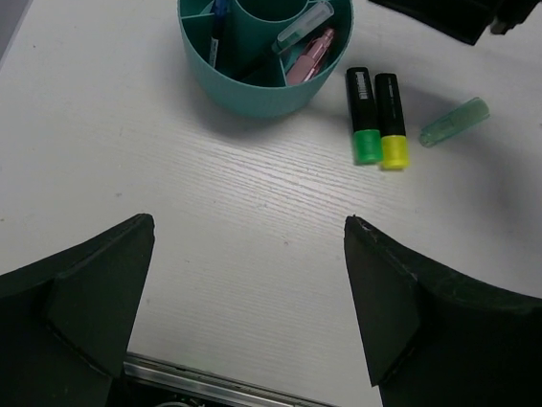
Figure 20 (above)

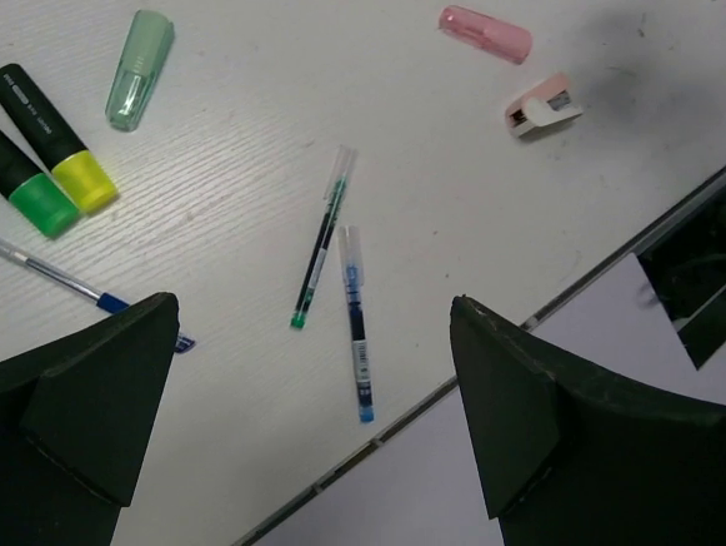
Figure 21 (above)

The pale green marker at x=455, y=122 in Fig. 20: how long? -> I'd say 86mm.
